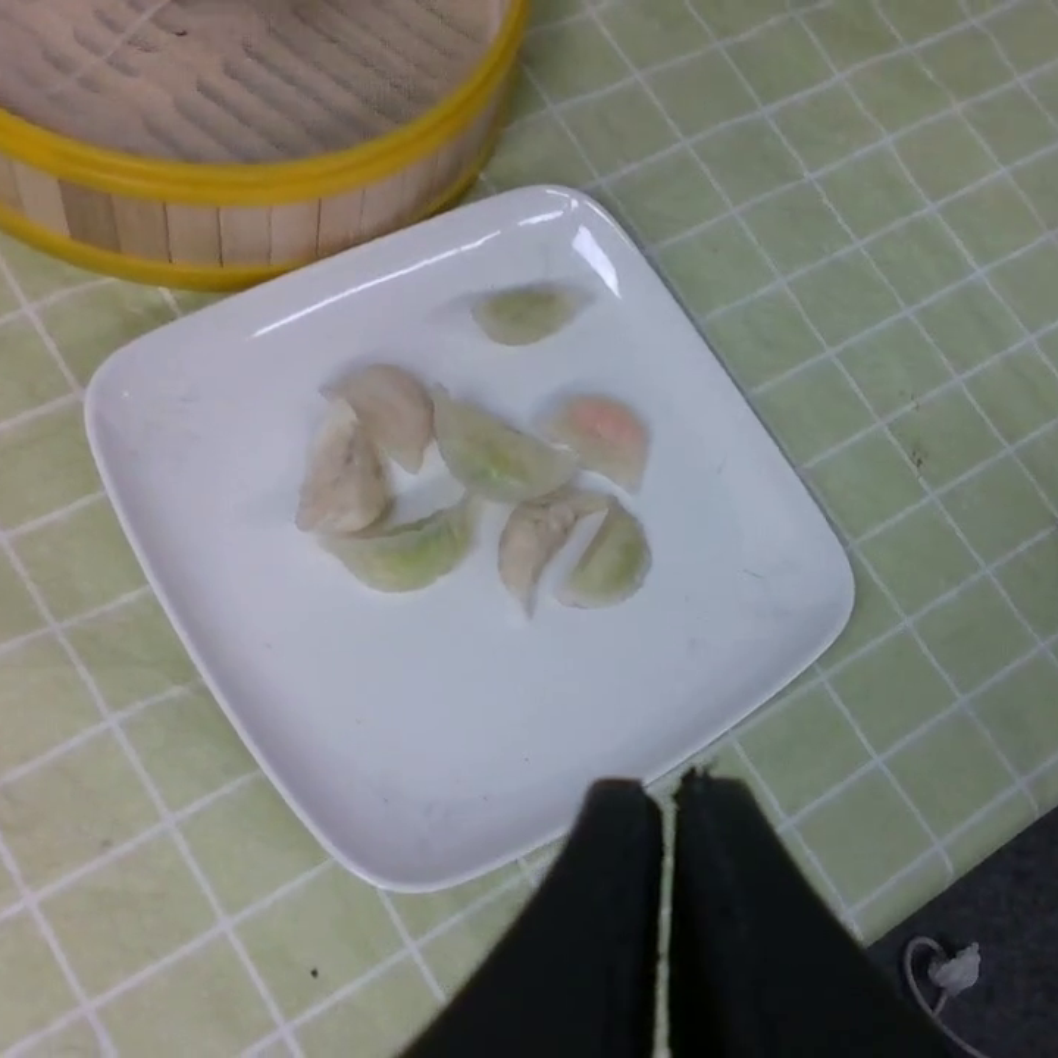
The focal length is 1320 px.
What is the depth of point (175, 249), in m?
0.496
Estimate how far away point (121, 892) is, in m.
0.436
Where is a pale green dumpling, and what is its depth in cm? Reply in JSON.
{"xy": [398, 556], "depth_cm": 48.9}
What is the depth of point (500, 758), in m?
0.480
